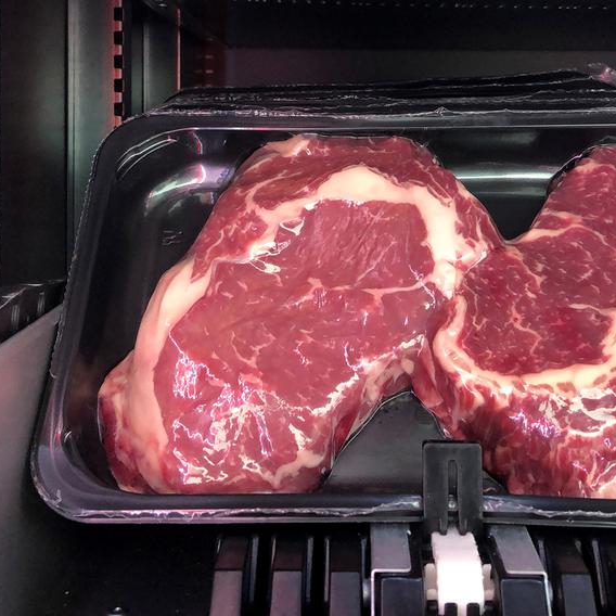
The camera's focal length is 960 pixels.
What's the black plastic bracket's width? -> It measures about 2.0 cm.
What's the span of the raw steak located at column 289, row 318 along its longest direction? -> I make the raw steak located at column 289, row 318 about 17.5 cm.
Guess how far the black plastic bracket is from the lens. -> Maybe 32.8 cm.
